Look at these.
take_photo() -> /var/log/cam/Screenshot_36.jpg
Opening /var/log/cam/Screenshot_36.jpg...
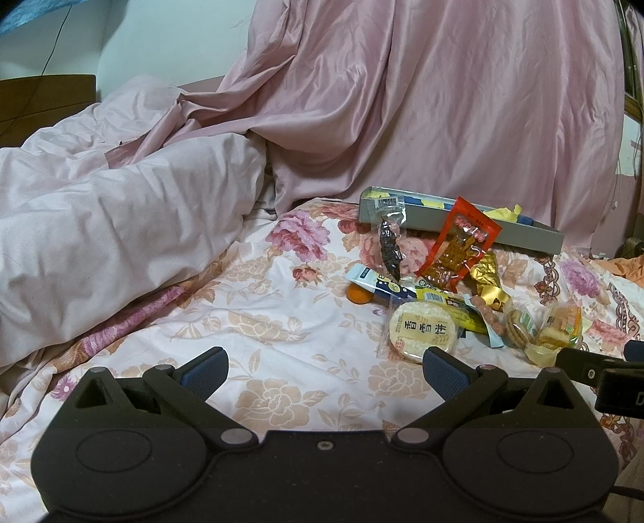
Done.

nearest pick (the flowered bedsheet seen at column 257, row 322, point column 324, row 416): point column 324, row 416
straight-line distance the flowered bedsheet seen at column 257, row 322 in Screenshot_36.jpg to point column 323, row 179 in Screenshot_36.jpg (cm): 41.5
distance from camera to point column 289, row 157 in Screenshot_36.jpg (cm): 55.2
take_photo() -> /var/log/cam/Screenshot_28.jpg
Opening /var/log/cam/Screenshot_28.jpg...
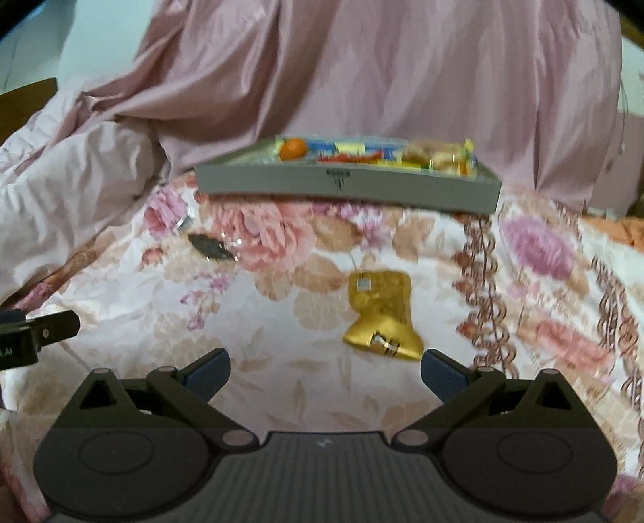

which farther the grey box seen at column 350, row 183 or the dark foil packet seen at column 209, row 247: dark foil packet
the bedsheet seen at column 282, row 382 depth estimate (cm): 20.8
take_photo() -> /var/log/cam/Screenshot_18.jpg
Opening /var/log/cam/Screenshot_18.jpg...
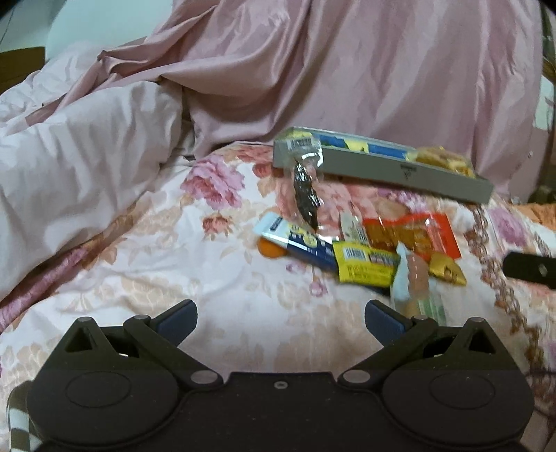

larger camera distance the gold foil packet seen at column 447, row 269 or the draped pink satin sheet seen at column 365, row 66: draped pink satin sheet
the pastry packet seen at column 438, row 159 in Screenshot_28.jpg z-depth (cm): 28.4
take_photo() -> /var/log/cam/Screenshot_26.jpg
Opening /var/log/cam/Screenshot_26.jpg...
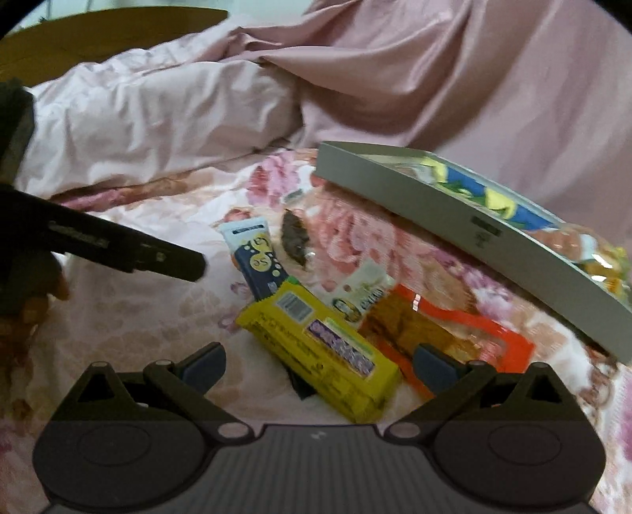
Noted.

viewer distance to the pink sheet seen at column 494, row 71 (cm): 36.3
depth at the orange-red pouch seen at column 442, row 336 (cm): 19.6
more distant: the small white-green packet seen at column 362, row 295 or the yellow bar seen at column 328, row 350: small white-green packet
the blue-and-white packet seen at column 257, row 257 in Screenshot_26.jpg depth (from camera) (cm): 22.4
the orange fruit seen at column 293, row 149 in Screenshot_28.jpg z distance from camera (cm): 32.1
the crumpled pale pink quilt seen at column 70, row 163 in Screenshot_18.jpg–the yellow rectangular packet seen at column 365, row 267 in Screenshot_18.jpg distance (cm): 33.5
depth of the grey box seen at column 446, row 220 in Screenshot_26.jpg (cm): 20.3
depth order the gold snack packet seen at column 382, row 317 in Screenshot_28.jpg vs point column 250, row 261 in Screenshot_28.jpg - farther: point column 250, row 261 in Screenshot_28.jpg
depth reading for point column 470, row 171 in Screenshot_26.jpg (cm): 38.9
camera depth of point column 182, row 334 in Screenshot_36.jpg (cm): 26.3
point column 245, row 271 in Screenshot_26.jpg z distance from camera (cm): 22.1
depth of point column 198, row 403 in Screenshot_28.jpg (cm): 6.5
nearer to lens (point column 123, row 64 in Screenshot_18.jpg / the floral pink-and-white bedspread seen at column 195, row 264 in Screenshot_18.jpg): floral pink-and-white bedspread seen at column 195, row 264 in Screenshot_18.jpg
